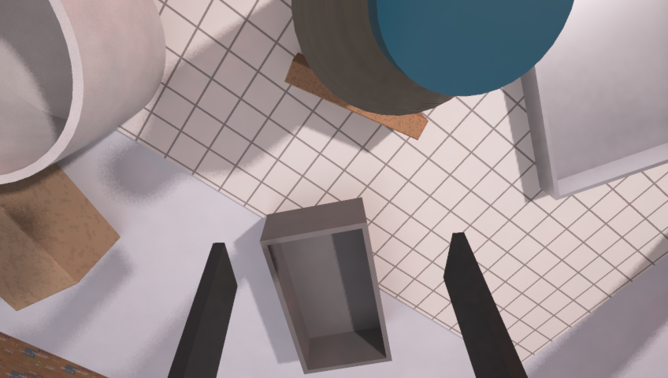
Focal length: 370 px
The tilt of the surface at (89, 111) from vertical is 0 degrees.
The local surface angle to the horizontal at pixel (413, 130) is 0 degrees.
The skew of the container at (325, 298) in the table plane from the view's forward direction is 9 degrees.
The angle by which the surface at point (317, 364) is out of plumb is 1 degree.
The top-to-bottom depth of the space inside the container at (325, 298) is 3 centimetres.
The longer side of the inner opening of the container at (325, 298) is 13 centimetres.
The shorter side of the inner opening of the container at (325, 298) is 7 centimetres.
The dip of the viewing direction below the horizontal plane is 65 degrees.
